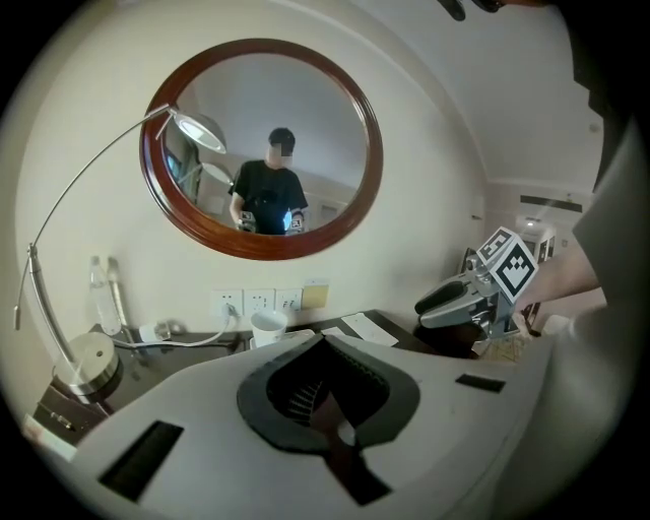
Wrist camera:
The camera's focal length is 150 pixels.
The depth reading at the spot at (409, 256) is 31.4 inches.
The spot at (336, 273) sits 22.5 inches from the camera.
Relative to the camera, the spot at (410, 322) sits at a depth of 40.0 inches.
